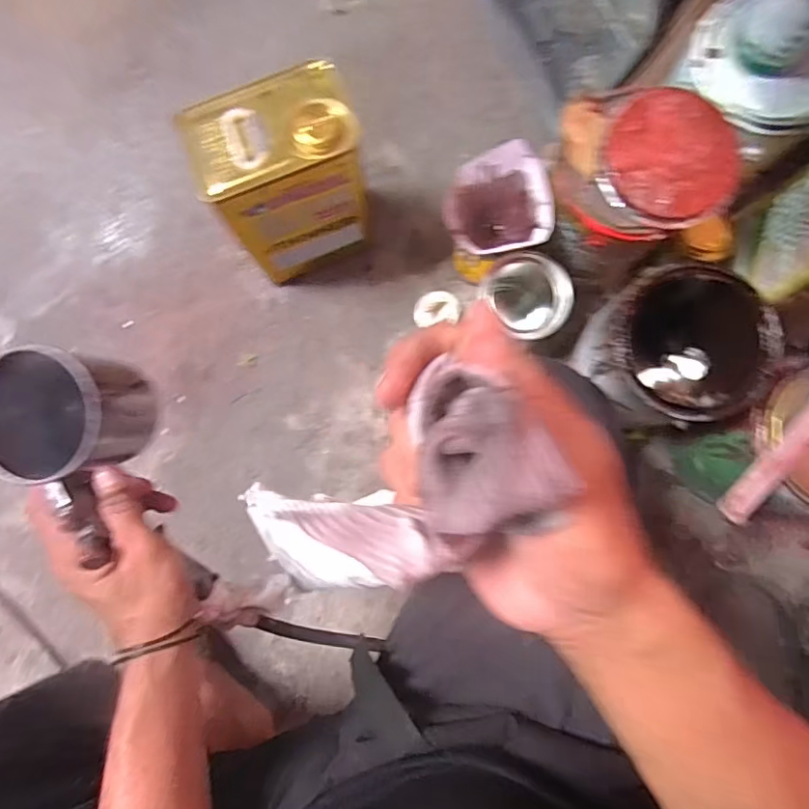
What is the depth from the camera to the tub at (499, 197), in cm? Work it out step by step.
Edge pixels: (501, 143), (501, 254)
Physical span parallel to the image plane ≈ 12.9 cm
Apparent span = 254 - 143 = 111 px
Focal length ≈ 540 px
Depth = focal length × physical span / apparent span = 540 × 12.9 / 111 = 62.8 cm
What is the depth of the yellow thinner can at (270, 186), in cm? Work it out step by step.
Edge pixels: (231, 90), (301, 275)
Physical span parallel to the image plane ≈ 23.7 cm
Apparent span = √((301 - 231)² + (275 - 90)²) = 198 px
Depth = focal length × physical span / apparent span = 540 × 23.7 / 198 = 64.6 cm
